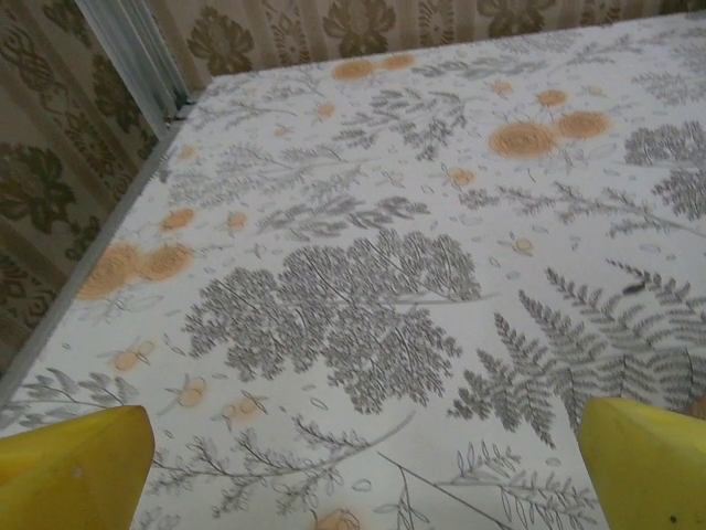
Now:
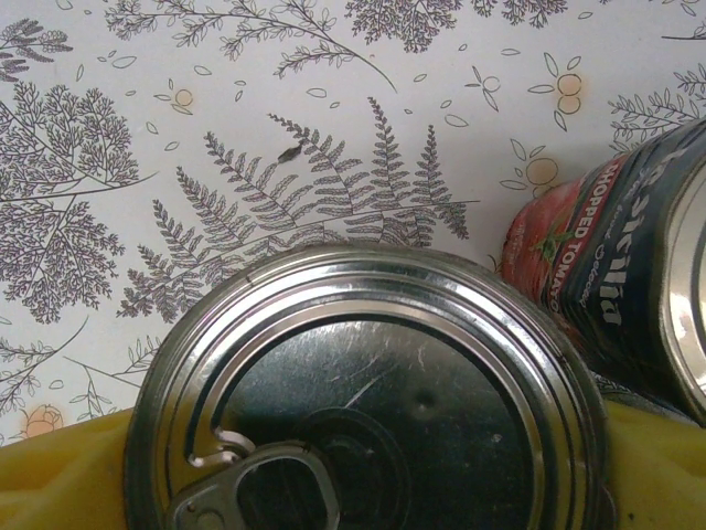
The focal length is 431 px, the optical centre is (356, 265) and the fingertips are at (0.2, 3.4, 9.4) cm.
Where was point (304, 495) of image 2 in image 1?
out of view
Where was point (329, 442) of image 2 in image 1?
out of view
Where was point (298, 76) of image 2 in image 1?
[629, 238]
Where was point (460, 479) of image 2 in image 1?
out of view
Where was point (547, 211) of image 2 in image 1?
out of view
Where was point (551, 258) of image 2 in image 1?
out of view
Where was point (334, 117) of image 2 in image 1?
[673, 266]
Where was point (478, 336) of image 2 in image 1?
out of view
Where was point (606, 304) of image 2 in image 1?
out of view
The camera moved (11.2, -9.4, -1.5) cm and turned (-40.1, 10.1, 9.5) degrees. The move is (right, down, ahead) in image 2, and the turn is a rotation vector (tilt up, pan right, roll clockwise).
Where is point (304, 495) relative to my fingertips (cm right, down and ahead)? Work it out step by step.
Same point in image 1: out of view, so can't triangulate
Estimated depth ≈ 7.3 cm
Right of the camera = (x - centre x) × depth / focal length = (304 - 356) × 7.3 / 431 = -0.9 cm
Down from the camera = (y - centre y) × depth / focal length = (495 - 265) × 7.3 / 431 = 3.9 cm
Offset = (right, down, depth) - fingertips = (-0.9, 3.9, 7.3) - (0.2, 3.4, 9.4) = (-1.1, 0.5, -2.1) cm
Is that point where the fingertips would close? yes
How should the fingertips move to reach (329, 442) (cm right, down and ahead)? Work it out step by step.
Same point in image 1: out of view, so can't triangulate
Estimated depth ≈ 7.5 cm
Right of the camera = (x - centre x) × depth / focal length = (329 - 356) × 7.5 / 431 = -0.5 cm
Down from the camera = (y - centre y) × depth / focal length = (442 - 265) × 7.5 / 431 = 3.1 cm
Offset = (right, down, depth) - fingertips = (-0.5, 3.1, 7.5) - (0.2, 3.4, 9.4) = (-0.7, -0.3, -1.9) cm
Is that point where the fingertips would close? maybe
